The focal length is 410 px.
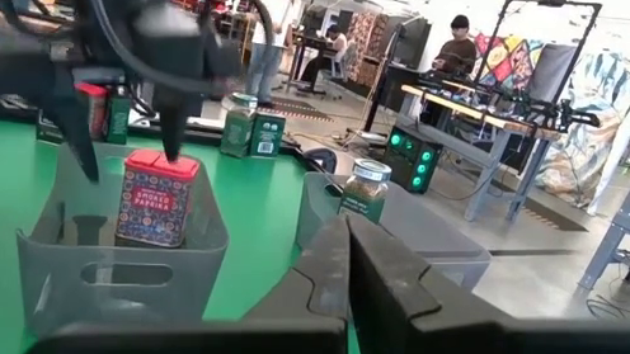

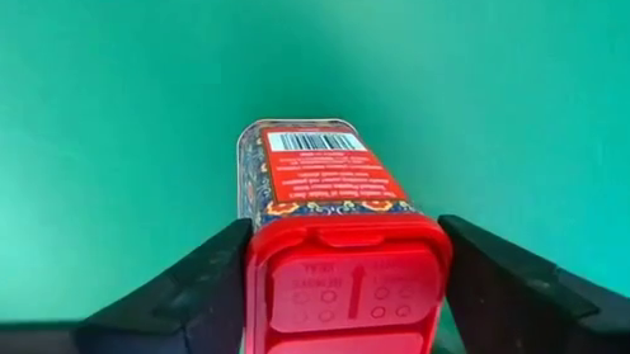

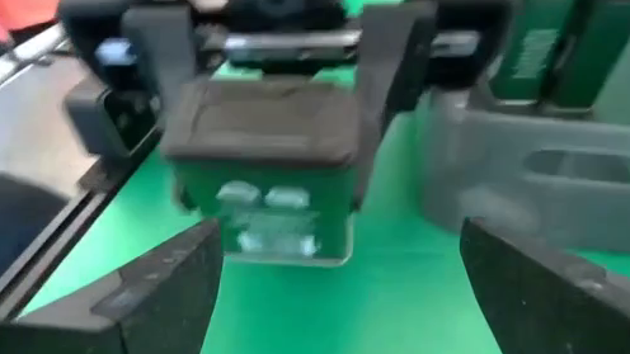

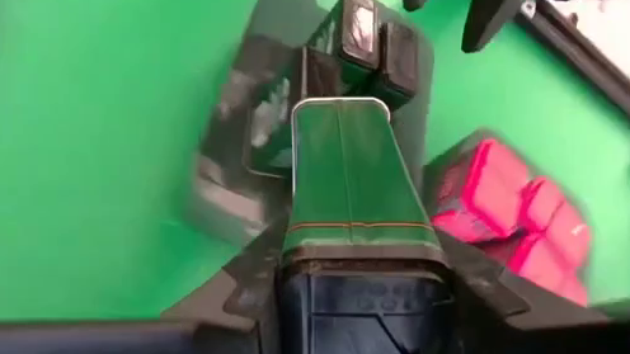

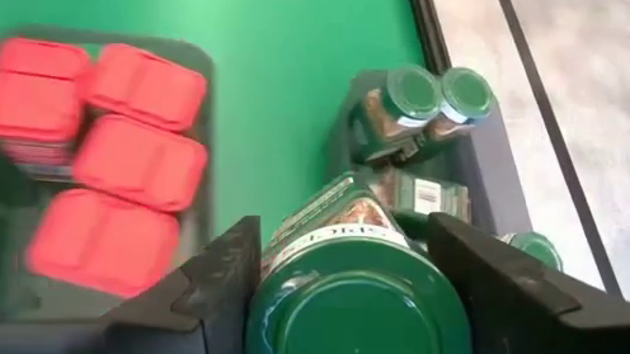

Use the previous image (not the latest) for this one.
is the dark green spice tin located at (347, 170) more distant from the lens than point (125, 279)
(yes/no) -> no
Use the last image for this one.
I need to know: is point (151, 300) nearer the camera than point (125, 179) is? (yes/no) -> yes
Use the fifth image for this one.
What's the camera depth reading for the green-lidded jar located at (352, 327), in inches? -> 3 inches
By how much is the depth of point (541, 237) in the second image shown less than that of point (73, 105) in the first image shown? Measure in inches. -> 3 inches
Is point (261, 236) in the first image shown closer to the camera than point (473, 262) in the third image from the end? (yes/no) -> no
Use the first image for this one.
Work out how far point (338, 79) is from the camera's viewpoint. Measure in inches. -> 184 inches
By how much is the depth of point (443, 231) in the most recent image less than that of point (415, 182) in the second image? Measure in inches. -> 4 inches
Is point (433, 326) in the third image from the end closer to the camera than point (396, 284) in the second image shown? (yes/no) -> no
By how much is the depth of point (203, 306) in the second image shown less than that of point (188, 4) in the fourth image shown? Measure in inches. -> 11 inches
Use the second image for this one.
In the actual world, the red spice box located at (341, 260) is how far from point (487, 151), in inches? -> 5 inches
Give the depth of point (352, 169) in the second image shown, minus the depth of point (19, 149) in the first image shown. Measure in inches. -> -17 inches
